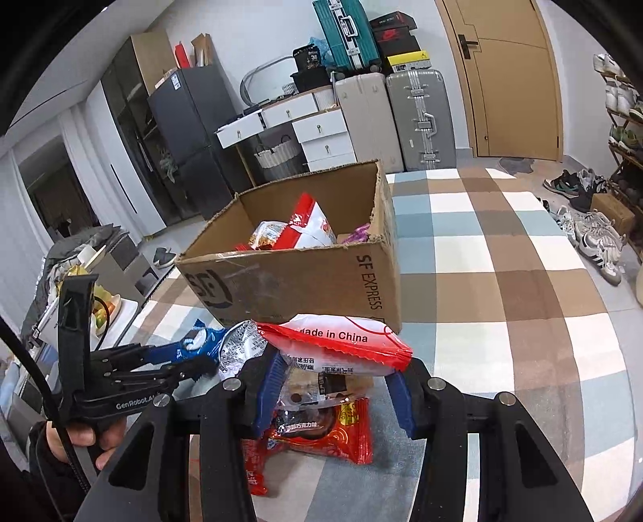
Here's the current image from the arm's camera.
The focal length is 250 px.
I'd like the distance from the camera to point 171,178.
Looks like 7.5 feet.
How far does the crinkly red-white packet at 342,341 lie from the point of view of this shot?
Approximately 0.3 feet.
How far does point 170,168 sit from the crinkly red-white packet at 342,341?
Just about 10.2 feet.
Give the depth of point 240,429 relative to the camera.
Looks like 0.2 feet.
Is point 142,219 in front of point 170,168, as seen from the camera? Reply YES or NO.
NO
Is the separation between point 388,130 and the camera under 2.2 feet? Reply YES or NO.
NO
